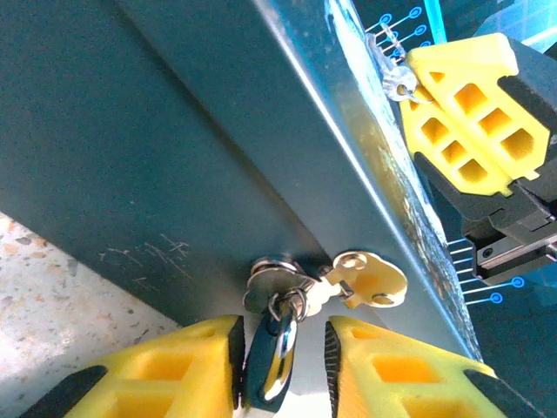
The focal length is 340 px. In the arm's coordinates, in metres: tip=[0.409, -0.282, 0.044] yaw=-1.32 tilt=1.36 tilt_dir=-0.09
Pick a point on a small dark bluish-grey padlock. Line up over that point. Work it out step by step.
Small dark bluish-grey padlock: at (259, 366)
Going straight down, the gripper lands at: (283, 333)
Offset right in the image ≈ -0.011 m
Offset up in the image ≈ -0.011 m
Image right, in the arm's axes = (cos(yaw), sin(yaw)) = (cos(-1.32), sin(-1.32)) = (0.248, -0.969)
Image up, in the arm's axes = (-sin(yaw), cos(yaw)) = (0.969, 0.248)
Move = offset right × image right + offset up × image up = -0.011 × (0.248, -0.969) + (-0.011) × (0.969, 0.248) = (-0.013, 0.008) m
New position = tip + move = (0.409, -0.282) + (-0.013, 0.008) = (0.396, -0.274) m
Distance to move = √((-0.013)² + 0.008²) = 0.015 m
Already lined up (within 0.02 m)? 0.015 < 0.02, so yes
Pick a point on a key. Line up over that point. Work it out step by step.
Key: at (398, 80)
Going straight down, the gripper lands at: (283, 333)
Offset right in the image ≈ 0.004 m
Offset up in the image ≈ 0.094 m
Image right, in the arm's axes = (cos(yaw), sin(yaw)) = (cos(-1.32), sin(-1.32)) = (0.248, -0.969)
Image up, in the arm's axes = (-sin(yaw), cos(yaw)) = (0.969, 0.248)
Move = offset right × image right + offset up × image up = 0.004 × (0.248, -0.969) + 0.094 × (0.969, 0.248) = (0.092, 0.019) m
New position = tip + move = (0.409, -0.282) + (0.092, 0.019) = (0.501, -0.263) m
Distance to move = √(0.092² + 0.019²) = 0.094 m
Already lined up (within 0.02 m)? 0.094 ≥ 0.02, so no
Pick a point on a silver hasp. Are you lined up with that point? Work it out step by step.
Silver hasp: at (270, 277)
Going straight down, the gripper lands at: (283, 333)
Offset right in the image ≈ -0.022 m
Offset up in the image ≈ 0.004 m
Image right, in the arm's axes = (cos(yaw), sin(yaw)) = (cos(-1.32), sin(-1.32)) = (0.248, -0.969)
Image up, in the arm's axes = (-sin(yaw), cos(yaw)) = (0.969, 0.248)
Move = offset right × image right + offset up × image up = -0.022 × (0.248, -0.969) + 0.004 × (0.969, 0.248) = (-0.002, 0.022) m
New position = tip + move = (0.409, -0.282) + (-0.002, 0.022) = (0.407, -0.260) m
Distance to move = √((-0.002)² + 0.022²) = 0.022 m
Lined up (within 0.02 m)? 0.022 ≥ 0.02, so no
